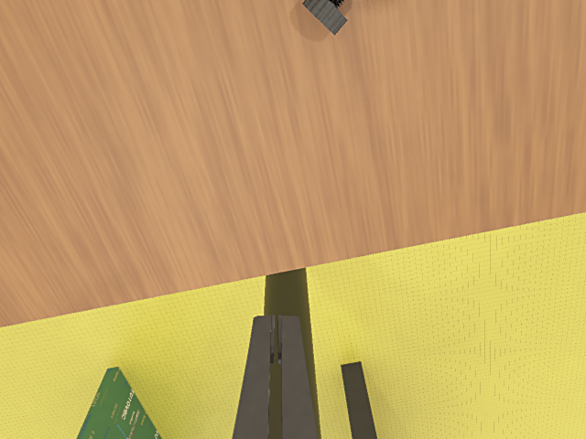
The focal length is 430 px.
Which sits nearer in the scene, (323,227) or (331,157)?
(331,157)

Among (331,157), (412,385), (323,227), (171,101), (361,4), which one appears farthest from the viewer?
(412,385)

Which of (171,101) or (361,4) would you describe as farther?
(171,101)

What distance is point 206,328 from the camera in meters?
1.417

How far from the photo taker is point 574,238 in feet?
4.201

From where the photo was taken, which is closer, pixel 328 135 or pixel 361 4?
pixel 361 4

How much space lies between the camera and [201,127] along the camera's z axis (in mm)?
274

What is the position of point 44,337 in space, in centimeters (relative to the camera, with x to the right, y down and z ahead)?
(-81.7, 39.0, 141.8)

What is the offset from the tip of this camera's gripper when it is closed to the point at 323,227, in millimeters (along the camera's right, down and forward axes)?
(27, -24, 184)

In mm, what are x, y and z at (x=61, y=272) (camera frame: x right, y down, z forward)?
(-174, 40, 325)

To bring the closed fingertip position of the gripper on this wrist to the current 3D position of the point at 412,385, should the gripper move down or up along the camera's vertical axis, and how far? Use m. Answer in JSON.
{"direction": "down", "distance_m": 0.578}

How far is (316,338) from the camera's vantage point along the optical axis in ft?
4.763

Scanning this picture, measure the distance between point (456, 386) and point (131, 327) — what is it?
3.844 ft

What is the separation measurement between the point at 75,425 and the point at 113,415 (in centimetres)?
37.3

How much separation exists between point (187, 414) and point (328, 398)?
1.753 ft

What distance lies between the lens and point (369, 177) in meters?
0.294

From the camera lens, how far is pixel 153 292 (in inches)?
13.26

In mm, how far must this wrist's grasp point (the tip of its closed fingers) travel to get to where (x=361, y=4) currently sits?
194

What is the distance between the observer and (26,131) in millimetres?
272

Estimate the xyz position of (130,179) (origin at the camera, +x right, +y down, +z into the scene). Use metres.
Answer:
(-0.109, -0.027, 0.290)

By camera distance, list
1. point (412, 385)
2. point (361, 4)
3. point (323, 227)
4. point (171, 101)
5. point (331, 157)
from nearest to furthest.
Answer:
point (361, 4) → point (171, 101) → point (331, 157) → point (323, 227) → point (412, 385)

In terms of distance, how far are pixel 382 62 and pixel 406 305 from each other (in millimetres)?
1231

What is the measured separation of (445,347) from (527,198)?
131.6 centimetres

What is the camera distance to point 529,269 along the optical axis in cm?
133.3

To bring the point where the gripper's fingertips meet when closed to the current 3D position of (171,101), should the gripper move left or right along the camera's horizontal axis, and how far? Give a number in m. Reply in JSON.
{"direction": "left", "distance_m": 0.070}

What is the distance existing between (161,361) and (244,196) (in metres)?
1.357

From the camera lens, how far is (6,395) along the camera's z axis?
5.076ft
